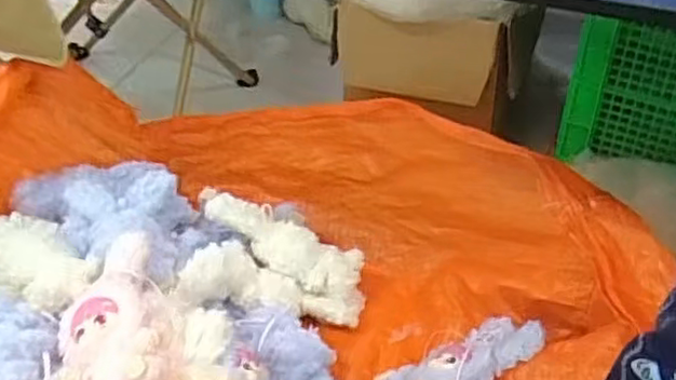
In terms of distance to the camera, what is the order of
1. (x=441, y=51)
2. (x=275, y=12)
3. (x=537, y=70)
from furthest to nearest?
1. (x=275, y=12)
2. (x=537, y=70)
3. (x=441, y=51)

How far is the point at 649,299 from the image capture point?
790mm

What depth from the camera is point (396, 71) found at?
3.839 feet

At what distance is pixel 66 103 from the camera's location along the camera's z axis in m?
1.18

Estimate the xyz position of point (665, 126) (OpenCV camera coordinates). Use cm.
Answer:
(50.4, -9.9, 102.6)

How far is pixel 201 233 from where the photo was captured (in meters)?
1.06

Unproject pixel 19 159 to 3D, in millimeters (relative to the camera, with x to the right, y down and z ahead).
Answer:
(-478, -44, 1187)

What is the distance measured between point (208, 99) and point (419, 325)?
74.5cm

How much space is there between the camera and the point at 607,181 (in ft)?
2.91

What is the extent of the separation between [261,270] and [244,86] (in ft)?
2.04

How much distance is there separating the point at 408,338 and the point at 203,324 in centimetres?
29.3

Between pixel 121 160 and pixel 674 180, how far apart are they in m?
0.87

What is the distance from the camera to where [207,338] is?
79.9cm

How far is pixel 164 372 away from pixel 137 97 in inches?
39.59

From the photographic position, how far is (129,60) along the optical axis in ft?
5.19

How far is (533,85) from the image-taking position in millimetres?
1631

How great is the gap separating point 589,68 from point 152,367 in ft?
2.43

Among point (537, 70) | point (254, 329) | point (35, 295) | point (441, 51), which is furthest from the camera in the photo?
point (537, 70)

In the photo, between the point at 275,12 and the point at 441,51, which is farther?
the point at 275,12

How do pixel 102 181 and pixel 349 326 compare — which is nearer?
pixel 349 326

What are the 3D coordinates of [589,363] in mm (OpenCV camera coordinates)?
(308, 214, 820)

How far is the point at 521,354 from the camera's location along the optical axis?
0.87 m
